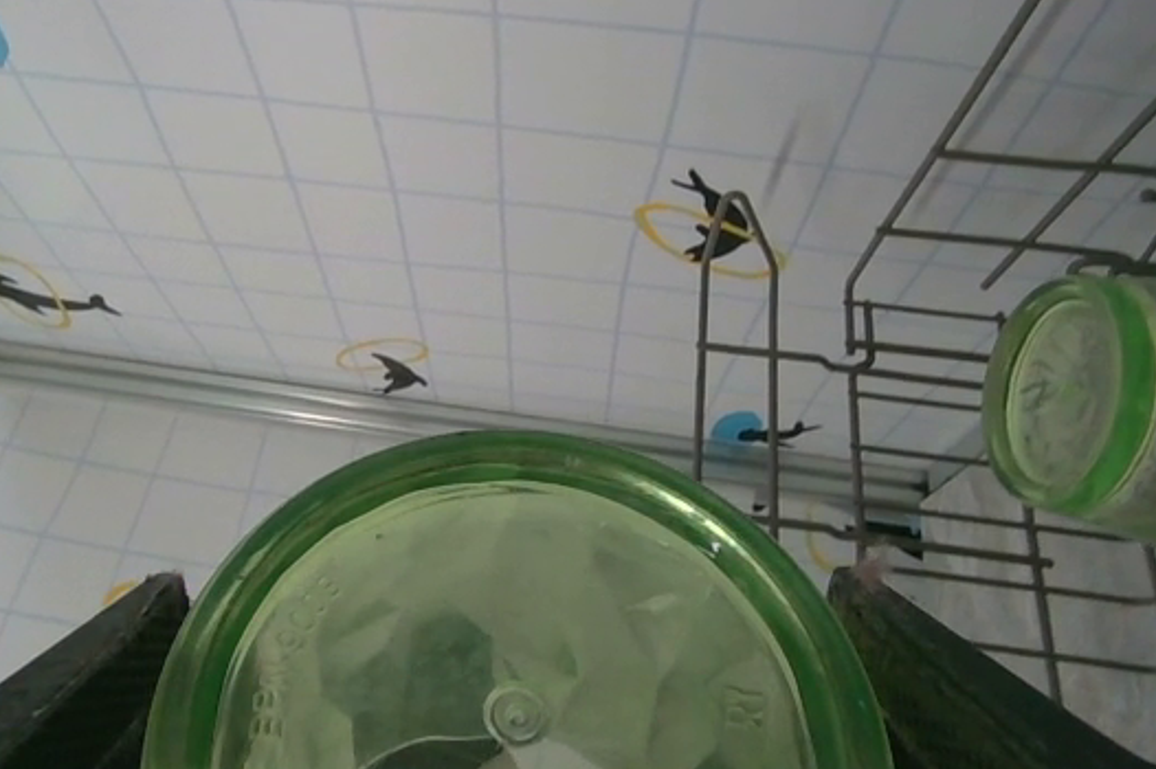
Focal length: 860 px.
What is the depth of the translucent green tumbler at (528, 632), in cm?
7.8
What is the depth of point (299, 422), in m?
0.859
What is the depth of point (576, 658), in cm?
8.4
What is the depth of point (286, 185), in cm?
57.2
